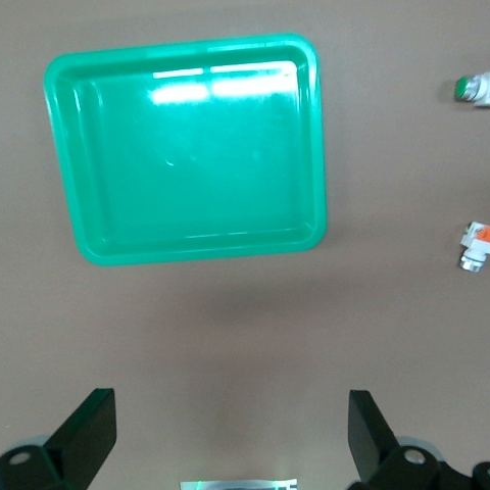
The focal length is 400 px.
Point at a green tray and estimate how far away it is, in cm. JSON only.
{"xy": [190, 142], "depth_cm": 51.5}
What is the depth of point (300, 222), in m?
0.539
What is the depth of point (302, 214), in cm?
53.6
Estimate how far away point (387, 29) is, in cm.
47.8
